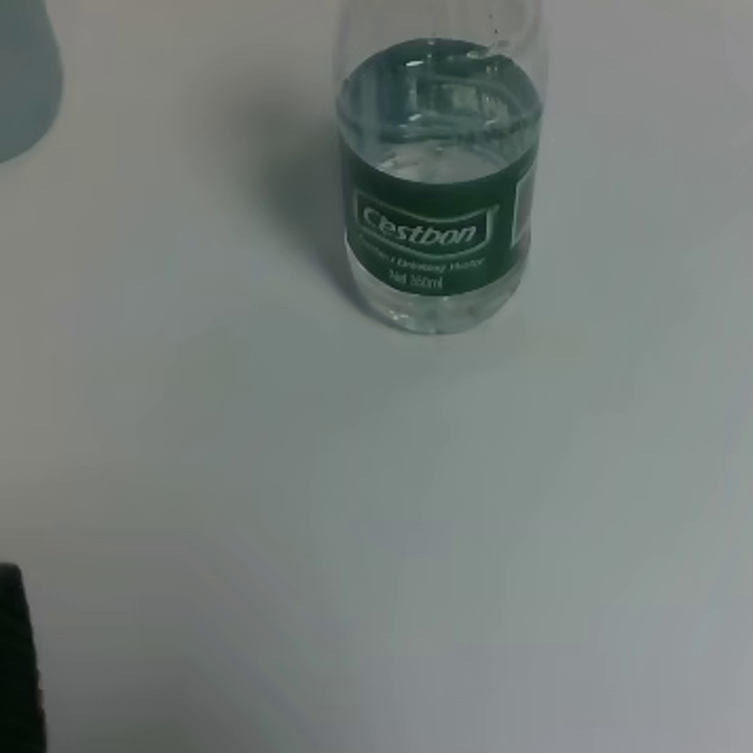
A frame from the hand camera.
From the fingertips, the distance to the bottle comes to 0.236 meters.
